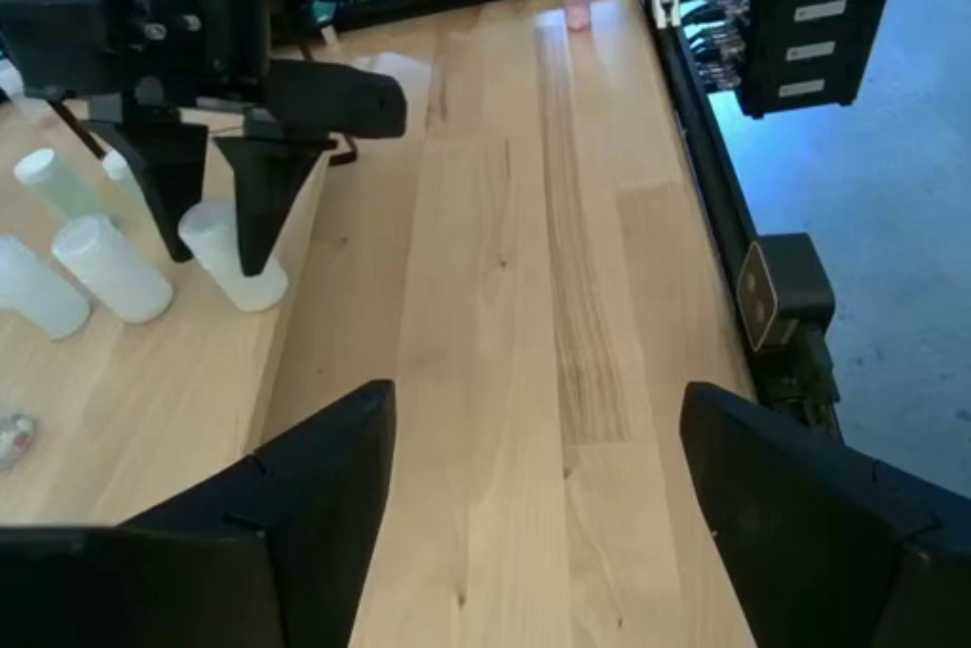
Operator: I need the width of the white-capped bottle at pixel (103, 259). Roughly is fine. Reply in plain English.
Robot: The real-world width of the white-capped bottle at pixel (103, 259) is close to 3 cm.
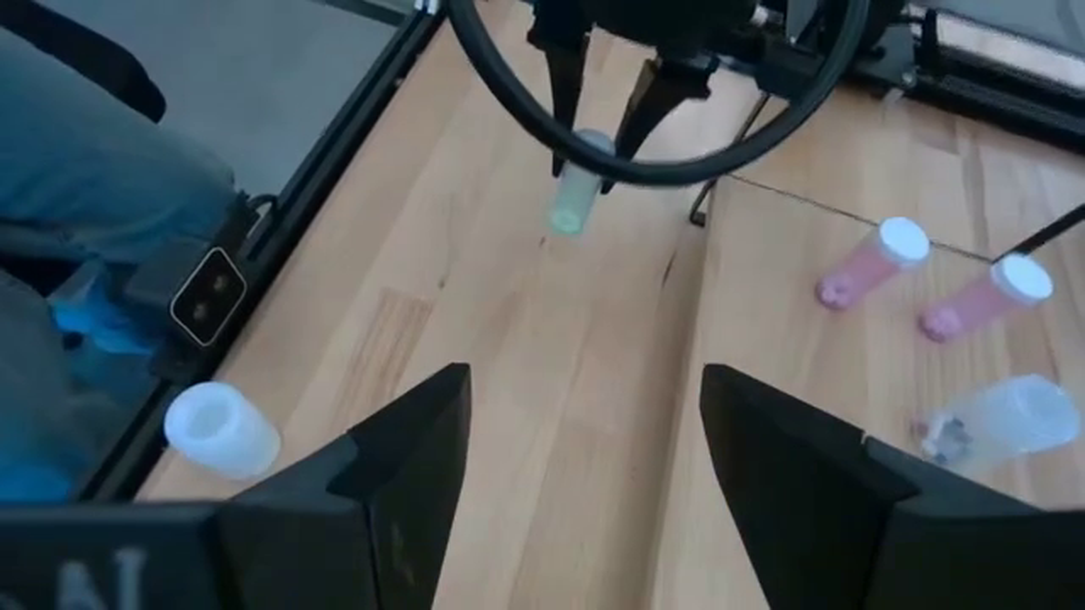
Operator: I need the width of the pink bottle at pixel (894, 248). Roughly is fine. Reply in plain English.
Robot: The real-world width of the pink bottle at pixel (894, 248) is close to 2 cm.
